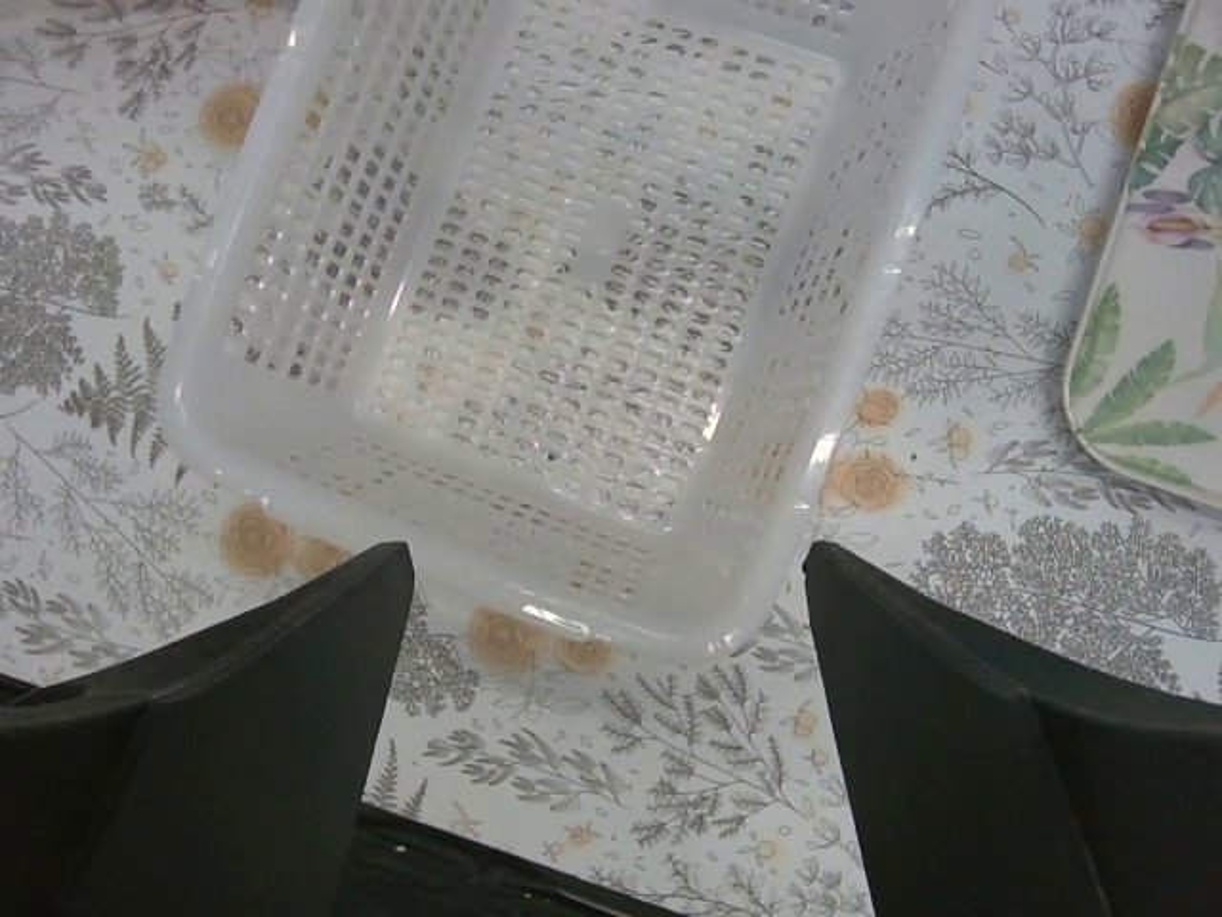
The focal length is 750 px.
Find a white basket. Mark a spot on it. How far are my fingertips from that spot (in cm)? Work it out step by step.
Where the fingertips would meet: pixel (604, 563), depth ~ 14.9 cm
White basket: pixel (537, 310), depth ~ 40.1 cm
Forward = object depth - fingertip depth = 40.1 - 14.9 = 25.2 cm
Right of the fingertips ~ -3.8 cm
Down from the fingertips ~ -10.3 cm
Distance = sqrt(forward**2 + right**2 + down**2) = sqrt(25.2**2 + (-3.8)**2 + (-10.3)**2) = 27.5 cm
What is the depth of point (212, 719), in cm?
7.8
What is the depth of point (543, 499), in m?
0.394
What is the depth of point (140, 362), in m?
0.414
